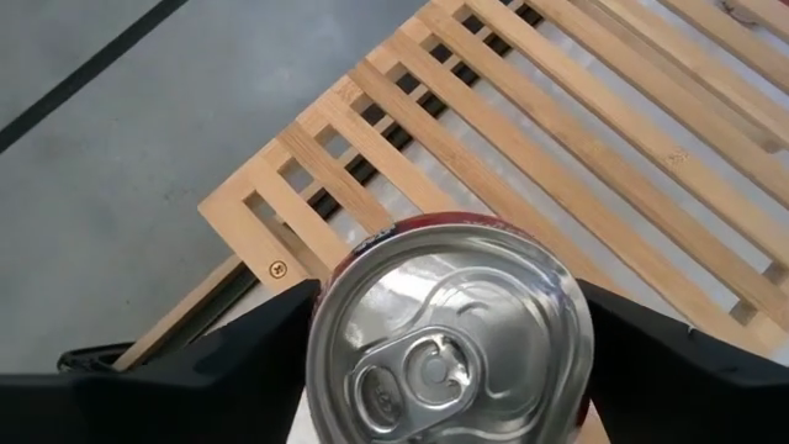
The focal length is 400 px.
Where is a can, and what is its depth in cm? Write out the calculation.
Position in the image: (450, 352)
Endpoints: (311, 327), (591, 327)
Size in the image = 591 - 311 = 280 px
True size ~ 5.6 cm
Distance = focal length * true size / size in the image = 400 * 5.6 / 280 = 8.0 cm
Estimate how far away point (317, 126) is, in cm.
21.5
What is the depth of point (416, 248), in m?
0.084
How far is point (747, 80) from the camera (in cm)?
22.0
